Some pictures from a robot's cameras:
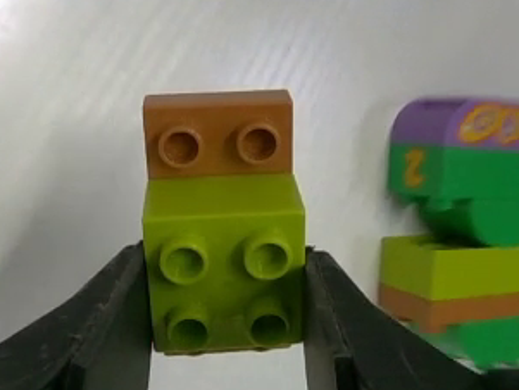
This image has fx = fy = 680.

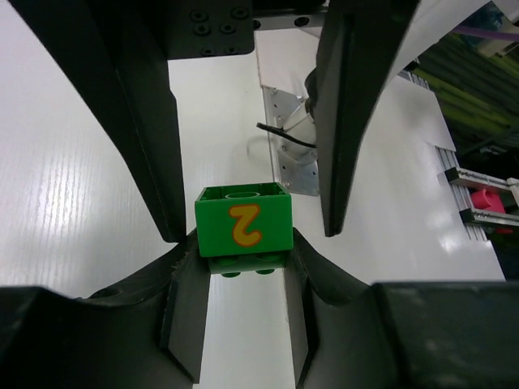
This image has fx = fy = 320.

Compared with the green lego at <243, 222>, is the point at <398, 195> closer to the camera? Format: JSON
{"answer": false}
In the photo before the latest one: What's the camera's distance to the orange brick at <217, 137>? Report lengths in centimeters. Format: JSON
{"answer_cm": 14}
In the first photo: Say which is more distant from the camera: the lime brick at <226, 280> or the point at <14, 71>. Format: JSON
{"answer": "point at <14, 71>"}
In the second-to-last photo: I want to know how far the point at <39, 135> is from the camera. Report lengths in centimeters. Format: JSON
{"answer_cm": 20}
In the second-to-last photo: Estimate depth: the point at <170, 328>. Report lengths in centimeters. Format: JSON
{"answer_cm": 13}
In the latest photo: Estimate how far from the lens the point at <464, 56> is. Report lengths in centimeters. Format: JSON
{"answer_cm": 392}
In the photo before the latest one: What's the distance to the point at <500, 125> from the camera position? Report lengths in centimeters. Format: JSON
{"answer_cm": 26}
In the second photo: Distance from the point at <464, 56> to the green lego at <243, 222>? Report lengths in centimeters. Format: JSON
{"answer_cm": 490}
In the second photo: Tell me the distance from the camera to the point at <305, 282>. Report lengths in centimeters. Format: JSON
{"answer_cm": 8}
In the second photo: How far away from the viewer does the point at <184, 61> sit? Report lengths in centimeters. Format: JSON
{"answer_cm": 49}
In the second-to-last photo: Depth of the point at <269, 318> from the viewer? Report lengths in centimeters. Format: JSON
{"answer_cm": 14}
